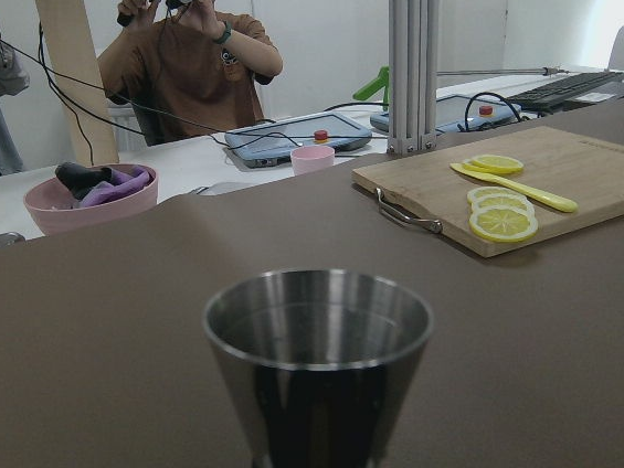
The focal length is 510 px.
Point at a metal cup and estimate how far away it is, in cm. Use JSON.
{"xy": [318, 347], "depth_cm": 13.1}
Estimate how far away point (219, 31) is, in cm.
143.1
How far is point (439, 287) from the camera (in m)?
0.430
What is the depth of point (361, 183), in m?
0.639
